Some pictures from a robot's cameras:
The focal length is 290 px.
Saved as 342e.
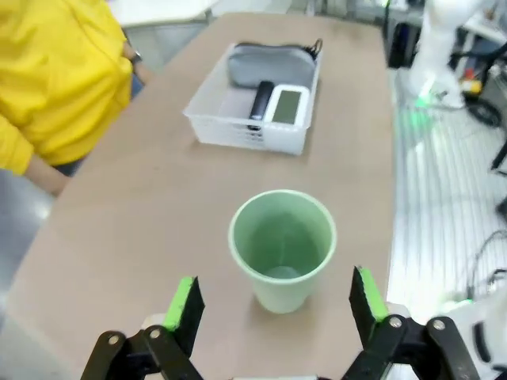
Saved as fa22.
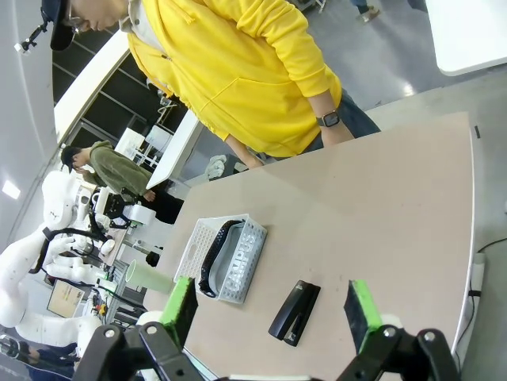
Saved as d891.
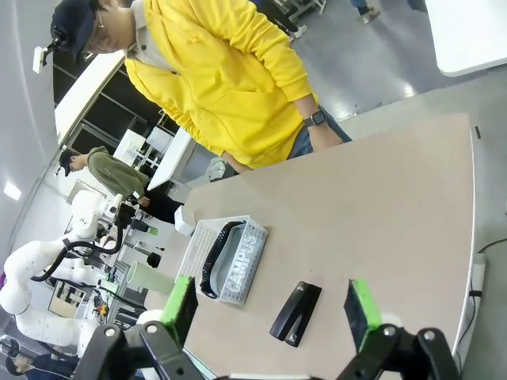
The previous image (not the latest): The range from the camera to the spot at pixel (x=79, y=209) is 29.7 inches.
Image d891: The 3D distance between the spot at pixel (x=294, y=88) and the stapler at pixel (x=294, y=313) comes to 20.3 inches.
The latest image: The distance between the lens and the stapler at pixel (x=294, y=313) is 18.6 inches.
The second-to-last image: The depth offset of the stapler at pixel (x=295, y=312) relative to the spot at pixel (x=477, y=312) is -12.5 inches.
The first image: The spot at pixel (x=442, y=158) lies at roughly 25.6 inches from the camera.
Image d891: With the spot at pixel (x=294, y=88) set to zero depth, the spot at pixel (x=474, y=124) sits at 18.6 inches.
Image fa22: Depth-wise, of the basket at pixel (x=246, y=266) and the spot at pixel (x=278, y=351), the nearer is the spot at pixel (x=278, y=351).
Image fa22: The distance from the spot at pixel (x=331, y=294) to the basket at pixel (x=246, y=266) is 9.7 inches.
